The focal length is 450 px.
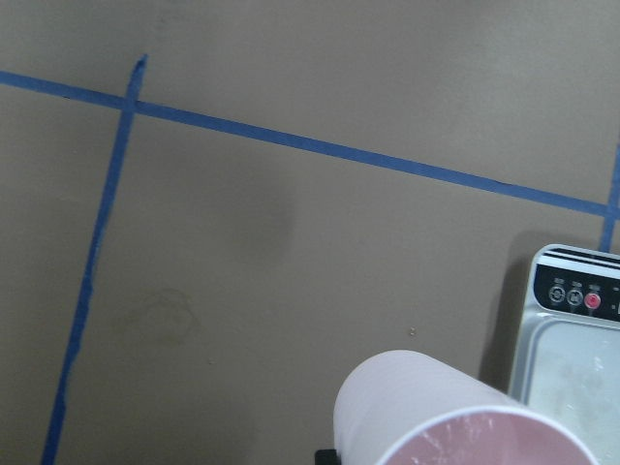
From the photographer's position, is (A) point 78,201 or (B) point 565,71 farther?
(B) point 565,71

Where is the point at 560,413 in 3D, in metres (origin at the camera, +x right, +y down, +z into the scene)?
(0.185, 0.132, 0.332)

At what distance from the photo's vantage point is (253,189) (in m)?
0.356

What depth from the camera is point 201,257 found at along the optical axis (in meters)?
0.353

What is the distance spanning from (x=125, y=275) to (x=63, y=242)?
0.175ft

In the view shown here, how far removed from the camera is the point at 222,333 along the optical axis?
0.353 metres

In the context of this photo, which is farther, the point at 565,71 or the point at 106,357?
the point at 565,71

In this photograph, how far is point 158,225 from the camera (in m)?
0.351

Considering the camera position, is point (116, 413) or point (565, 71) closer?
point (116, 413)

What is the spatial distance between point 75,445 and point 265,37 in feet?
1.151

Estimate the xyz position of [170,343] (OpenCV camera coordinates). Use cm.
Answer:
(-10.8, 8.4, 35.0)

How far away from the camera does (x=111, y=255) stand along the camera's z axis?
0.349m

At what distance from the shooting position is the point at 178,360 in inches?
13.79

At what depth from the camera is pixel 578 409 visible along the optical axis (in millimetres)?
333

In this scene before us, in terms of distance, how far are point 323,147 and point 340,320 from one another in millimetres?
138

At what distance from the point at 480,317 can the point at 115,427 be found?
0.301 meters

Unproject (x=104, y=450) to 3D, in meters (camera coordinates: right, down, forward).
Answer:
(-0.159, 0.167, 0.346)

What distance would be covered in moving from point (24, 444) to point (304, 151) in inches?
12.30

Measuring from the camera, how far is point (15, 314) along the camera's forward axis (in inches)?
13.53

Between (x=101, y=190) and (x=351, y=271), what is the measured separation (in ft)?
0.672

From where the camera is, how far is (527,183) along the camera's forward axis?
1.211 ft
